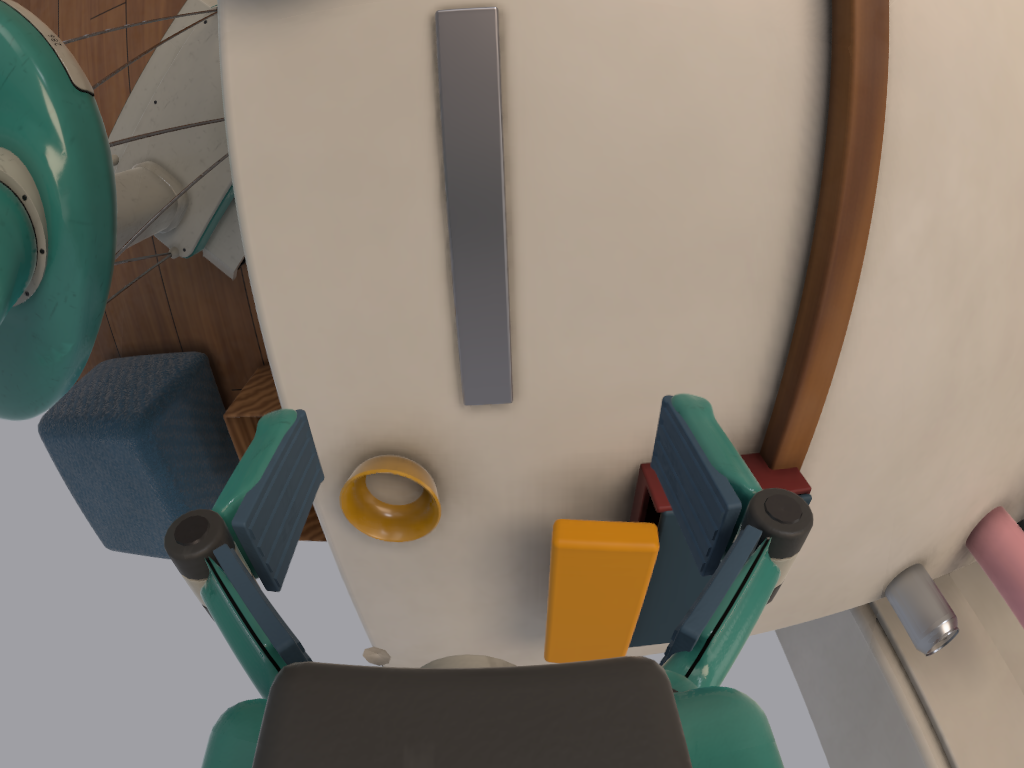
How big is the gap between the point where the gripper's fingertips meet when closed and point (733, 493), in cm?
6.7

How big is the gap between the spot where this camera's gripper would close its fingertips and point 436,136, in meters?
0.164

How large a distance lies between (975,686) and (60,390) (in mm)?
1259

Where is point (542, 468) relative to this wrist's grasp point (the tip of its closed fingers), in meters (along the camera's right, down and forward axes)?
(0.028, 0.042, 0.196)

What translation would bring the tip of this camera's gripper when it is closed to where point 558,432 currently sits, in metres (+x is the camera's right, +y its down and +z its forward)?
(0.037, 0.016, 0.181)

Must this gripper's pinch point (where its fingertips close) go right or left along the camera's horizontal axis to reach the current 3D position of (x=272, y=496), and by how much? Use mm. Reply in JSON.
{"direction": "left", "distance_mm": 47}

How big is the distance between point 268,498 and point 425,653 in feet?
1.433

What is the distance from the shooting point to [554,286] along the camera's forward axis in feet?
0.873

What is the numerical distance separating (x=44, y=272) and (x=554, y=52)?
0.477 meters

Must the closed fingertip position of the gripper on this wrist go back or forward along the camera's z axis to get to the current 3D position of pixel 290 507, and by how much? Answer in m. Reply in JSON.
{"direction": "back", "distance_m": 0.023}

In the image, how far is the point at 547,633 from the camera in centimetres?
34.3

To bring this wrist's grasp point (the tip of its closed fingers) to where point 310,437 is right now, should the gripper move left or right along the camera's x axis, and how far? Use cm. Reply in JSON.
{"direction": "left", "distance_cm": 4.8}

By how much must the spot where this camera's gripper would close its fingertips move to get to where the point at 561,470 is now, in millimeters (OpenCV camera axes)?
(41, 44, 198)

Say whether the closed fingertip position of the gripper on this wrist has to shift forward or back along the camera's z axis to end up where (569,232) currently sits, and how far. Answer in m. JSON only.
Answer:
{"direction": "forward", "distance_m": 0.116}

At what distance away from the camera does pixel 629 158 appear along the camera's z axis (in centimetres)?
23.2

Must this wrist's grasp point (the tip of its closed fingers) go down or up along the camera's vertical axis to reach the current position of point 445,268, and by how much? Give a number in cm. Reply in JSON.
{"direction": "up", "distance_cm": 7.6}

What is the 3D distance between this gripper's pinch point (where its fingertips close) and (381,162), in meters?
0.166

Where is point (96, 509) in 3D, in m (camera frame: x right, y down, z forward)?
(-1.208, 0.365, 1.059)

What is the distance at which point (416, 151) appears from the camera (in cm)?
22.5

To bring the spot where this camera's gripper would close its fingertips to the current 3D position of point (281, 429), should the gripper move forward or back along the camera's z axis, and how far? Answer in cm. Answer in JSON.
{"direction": "back", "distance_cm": 1.8}
